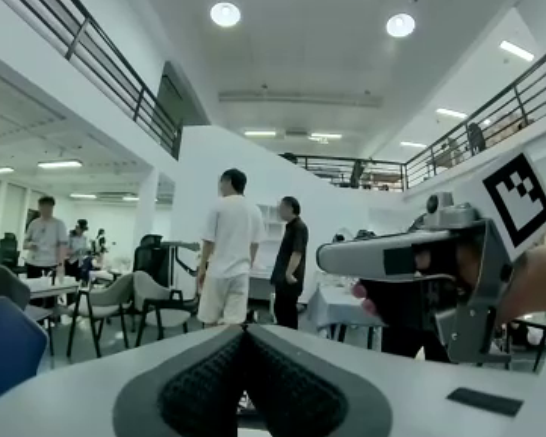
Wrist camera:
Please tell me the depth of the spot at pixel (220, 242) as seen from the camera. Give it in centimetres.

187 centimetres

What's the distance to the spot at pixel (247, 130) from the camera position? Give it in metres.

9.18 metres

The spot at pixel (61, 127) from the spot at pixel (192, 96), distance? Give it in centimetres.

397 centimetres

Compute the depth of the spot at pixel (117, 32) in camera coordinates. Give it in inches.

99 inches

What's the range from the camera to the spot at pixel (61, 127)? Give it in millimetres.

2445 millimetres

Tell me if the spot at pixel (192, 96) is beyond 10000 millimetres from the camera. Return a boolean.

False

